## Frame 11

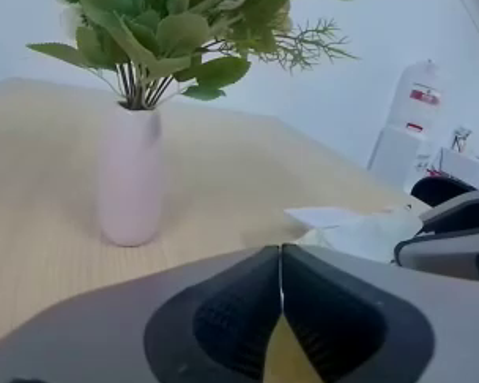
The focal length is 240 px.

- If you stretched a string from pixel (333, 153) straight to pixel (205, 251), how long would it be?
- 22.2 inches
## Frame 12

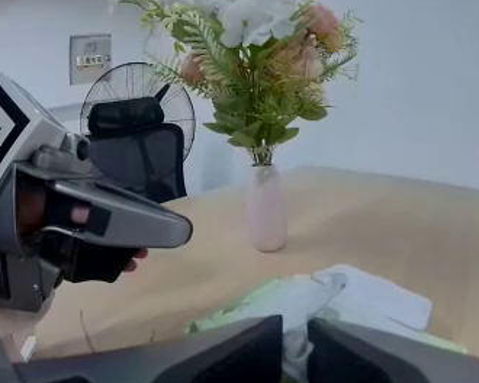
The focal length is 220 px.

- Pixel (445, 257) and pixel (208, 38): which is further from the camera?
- Pixel (445, 257)
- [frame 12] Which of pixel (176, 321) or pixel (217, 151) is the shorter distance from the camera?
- Pixel (176, 321)
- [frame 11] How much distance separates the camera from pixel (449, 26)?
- 43.1 inches
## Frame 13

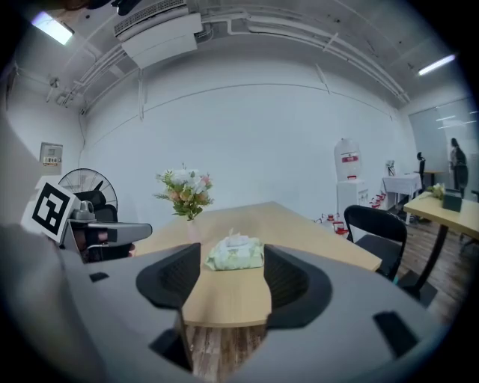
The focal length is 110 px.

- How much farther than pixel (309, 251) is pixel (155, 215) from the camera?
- 33.2 inches
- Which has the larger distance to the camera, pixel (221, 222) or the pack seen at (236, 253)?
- Pixel (221, 222)
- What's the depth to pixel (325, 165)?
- 42.5 inches
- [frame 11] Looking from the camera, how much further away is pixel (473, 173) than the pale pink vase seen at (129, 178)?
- 60.7 inches
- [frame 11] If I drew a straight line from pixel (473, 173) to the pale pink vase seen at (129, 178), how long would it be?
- 113.0 inches
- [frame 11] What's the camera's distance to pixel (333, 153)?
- 26.6 inches
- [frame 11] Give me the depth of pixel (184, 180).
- 13.6 inches
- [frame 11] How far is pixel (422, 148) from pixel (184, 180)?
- 57.3 inches
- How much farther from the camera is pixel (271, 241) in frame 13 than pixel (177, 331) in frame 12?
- 8.9 inches
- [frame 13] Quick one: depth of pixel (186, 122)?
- 41.2 inches
